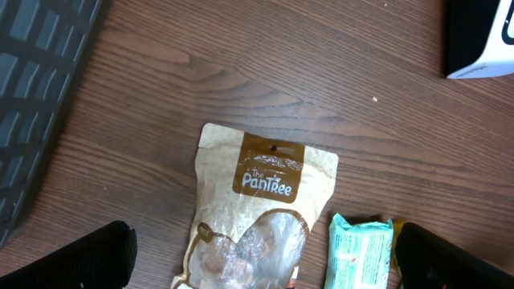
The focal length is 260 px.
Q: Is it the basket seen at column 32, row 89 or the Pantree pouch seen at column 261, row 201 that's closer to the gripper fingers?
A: The Pantree pouch.
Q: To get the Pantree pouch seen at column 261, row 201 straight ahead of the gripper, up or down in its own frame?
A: Down.
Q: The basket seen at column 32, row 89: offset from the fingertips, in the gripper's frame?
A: 0.163 m left / 0.026 m up / 0.115 m forward.
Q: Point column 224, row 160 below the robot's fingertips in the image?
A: No.
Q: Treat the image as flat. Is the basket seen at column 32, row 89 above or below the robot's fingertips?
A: Above.
